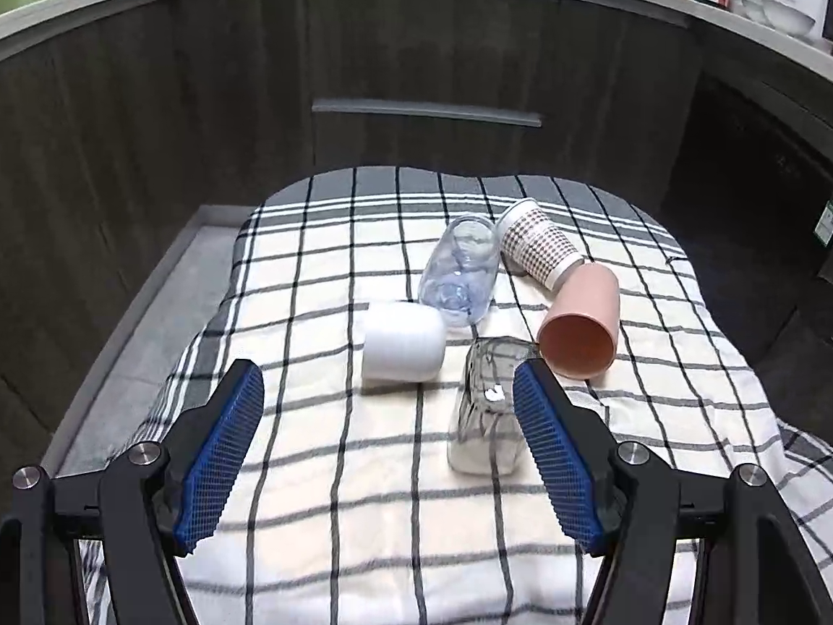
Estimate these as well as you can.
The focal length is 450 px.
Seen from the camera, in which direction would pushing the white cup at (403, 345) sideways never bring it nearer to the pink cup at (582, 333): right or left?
Left.
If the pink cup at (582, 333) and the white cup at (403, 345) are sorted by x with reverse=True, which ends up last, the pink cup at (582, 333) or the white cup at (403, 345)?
The white cup.
